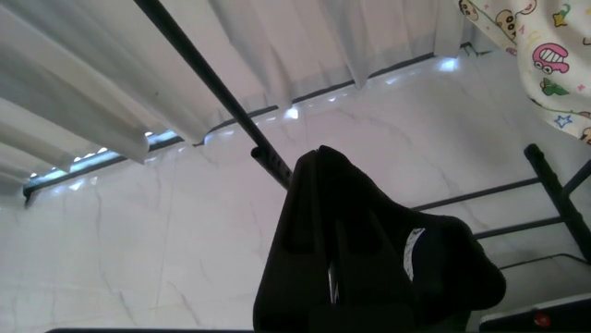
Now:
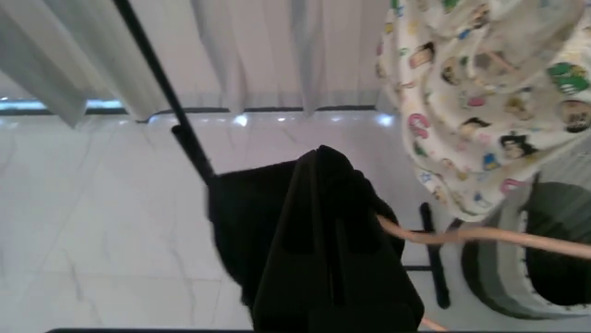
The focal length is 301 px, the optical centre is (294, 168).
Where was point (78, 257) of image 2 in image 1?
[184, 287]
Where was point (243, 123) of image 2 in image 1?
[294, 115]
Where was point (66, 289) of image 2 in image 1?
[184, 318]
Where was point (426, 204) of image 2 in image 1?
[534, 146]
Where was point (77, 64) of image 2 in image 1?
[126, 108]
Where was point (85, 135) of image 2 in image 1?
[153, 171]
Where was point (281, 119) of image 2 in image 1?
[332, 99]
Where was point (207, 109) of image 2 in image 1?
[255, 113]
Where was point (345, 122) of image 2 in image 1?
[403, 81]
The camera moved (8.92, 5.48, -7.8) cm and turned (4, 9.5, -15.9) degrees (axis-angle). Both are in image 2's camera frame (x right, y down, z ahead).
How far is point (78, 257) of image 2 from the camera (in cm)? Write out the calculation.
Same point in image 1: (184, 287)
Lens distortion: small
Corrected for the turn = (184, 287) rotated by (-4, -9.5, 15.9) degrees = (83, 277)
Parallax in y = 277 - 257 = 20 px
Pixels from centre = 277 - 168 = 109 px
Depth = (focal length * move down - pixels from centre * move ahead) / parallax = (301 * 5.48 - 109 * (-7.8)) / 20 = (1649.48 - (-850.2)) / 20 = 2499.68 / 20 = 125.0 cm
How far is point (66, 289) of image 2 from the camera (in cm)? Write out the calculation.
Same point in image 1: (184, 318)
Lens distortion: small
Corrected for the turn = (184, 318) rotated by (-4, -9.5, 15.9) degrees = (72, 312)
Parallax in y = 312 - 289 = 23 px
Pixels from centre = 312 - 168 = 144 px
Depth = (focal length * move down - pixels from centre * move ahead) / parallax = (301 * 5.48 - 144 * (-7.8)) / 23 = (1649.48 - (-1123.2)) / 23 = 2772.68 / 23 = 120.6 cm
